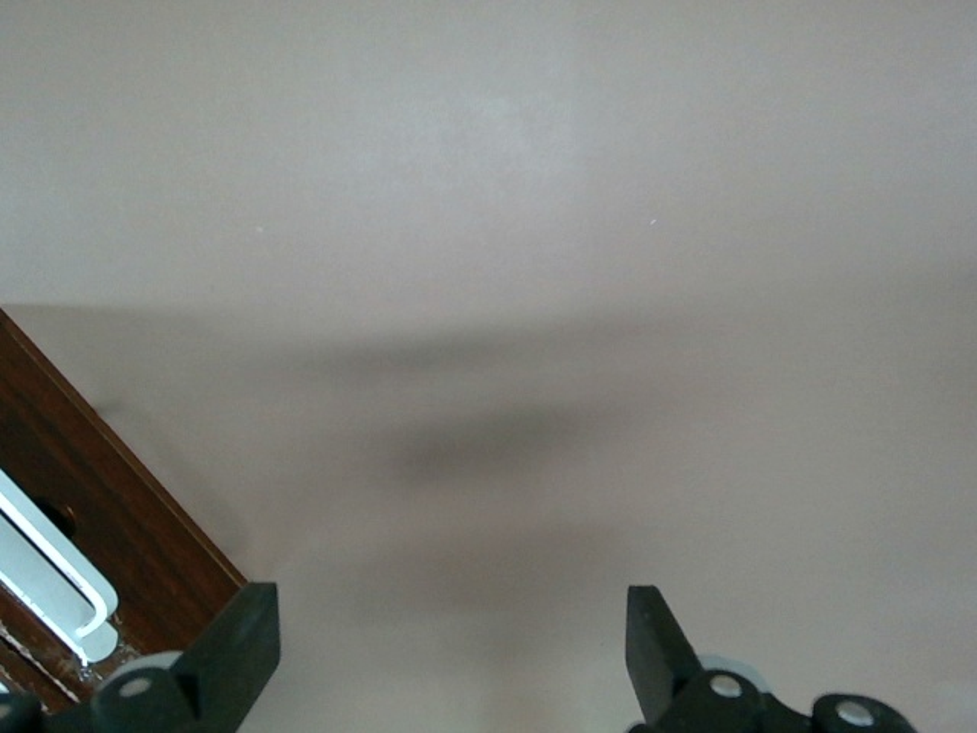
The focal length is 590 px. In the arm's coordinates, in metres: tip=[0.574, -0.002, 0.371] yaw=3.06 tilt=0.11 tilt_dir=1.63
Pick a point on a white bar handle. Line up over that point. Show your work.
White bar handle: at (54, 573)
Going straight down, the gripper lands at: (469, 317)
Gap right in the image ≈ -0.282 m
Gap up in the image ≈ -0.141 m
Image right, in the arm's axes = (cos(yaw), sin(yaw)) = (cos(3.06), sin(3.06)) = (-0.997, 0.082)
Image up, in the arm's axes = (-sin(yaw), cos(yaw)) = (-0.082, -0.997)
Move = gap right × image right + gap up × image up = -0.282 × (-0.997, 0.082) + (-0.141) × (-0.082, -0.997) = (0.293, 0.117) m
Goal = tip + move = (0.574, -0.002) + (0.293, 0.117) = (0.867, 0.115) m
Length of the move = √(0.293² + 0.117²) = 0.315 m
Already lined up (within 0.02 m)? 0.315 ≥ 0.02, so no
